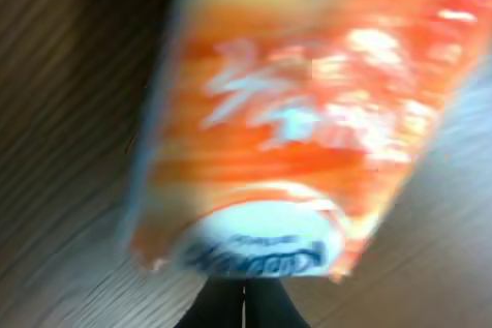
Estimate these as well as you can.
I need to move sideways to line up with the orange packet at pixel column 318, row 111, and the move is 0.02 meters to the right.
